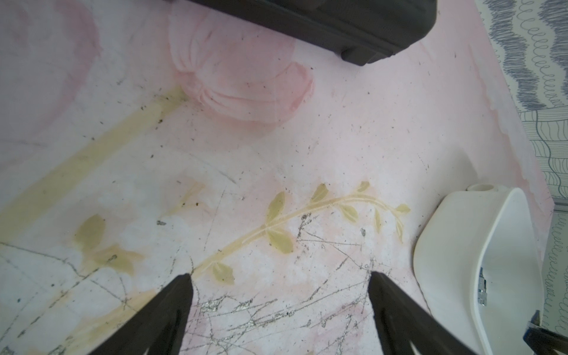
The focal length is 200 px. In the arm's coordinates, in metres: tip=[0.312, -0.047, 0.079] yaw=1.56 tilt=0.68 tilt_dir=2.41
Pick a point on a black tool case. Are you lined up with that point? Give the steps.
Black tool case: pixel (365, 30)
Going straight down, the gripper lands at: (242, 247)
Gap right in the picture ≈ 0.074 m
Gap up in the picture ≈ 0.147 m
Picture right, in the arm's axes = (cos(yaw), sin(yaw)) = (cos(1.56), sin(1.56)) = (0.011, 1.000)
Picture up, in the arm's axes = (-sin(yaw), cos(yaw)) = (-1.000, 0.011)
Move = gap right × picture right + gap up × picture up = 0.074 × (0.011, 1.000) + 0.147 × (-1.000, 0.011) = (-0.146, 0.076) m
Goal = tip + move = (0.312, -0.047) + (-0.146, 0.076) = (0.166, 0.029) m
Distance to move = √((-0.146)² + 0.076²) = 0.165 m
Lined up (within 0.02 m)? 0.165 ≥ 0.02, so no
